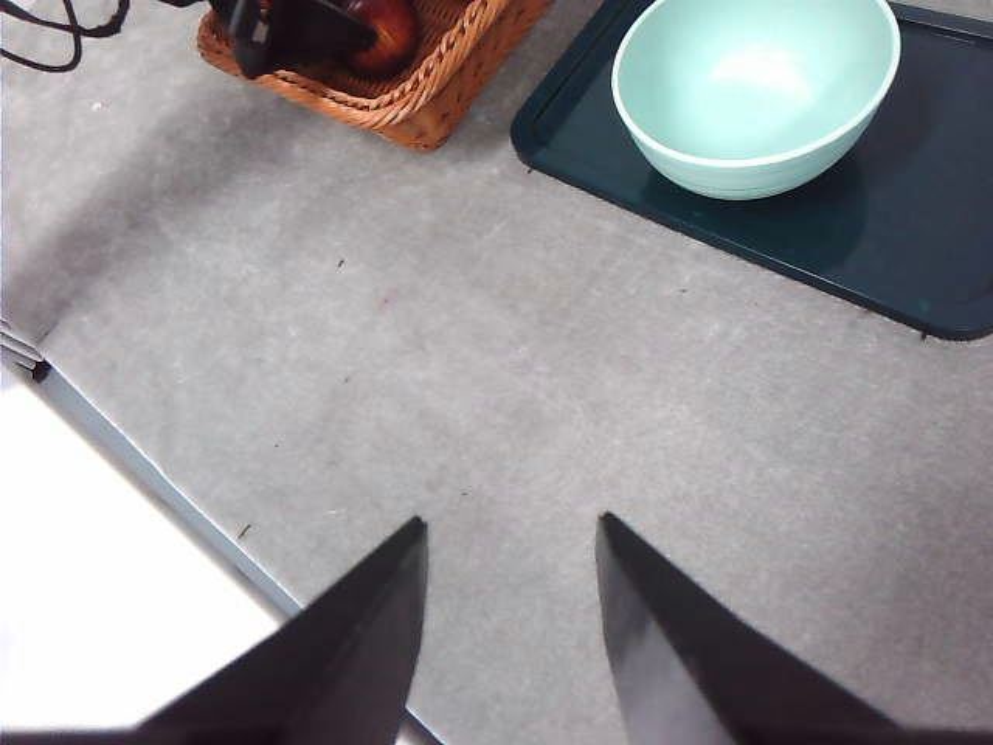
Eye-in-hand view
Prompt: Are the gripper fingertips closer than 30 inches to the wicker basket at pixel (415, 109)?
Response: yes

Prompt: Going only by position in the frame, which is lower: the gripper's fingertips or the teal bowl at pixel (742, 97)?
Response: the gripper's fingertips

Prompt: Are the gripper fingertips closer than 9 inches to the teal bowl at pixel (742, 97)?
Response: no

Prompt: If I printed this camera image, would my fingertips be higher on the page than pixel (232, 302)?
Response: no

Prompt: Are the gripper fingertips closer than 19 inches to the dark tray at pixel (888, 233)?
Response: yes

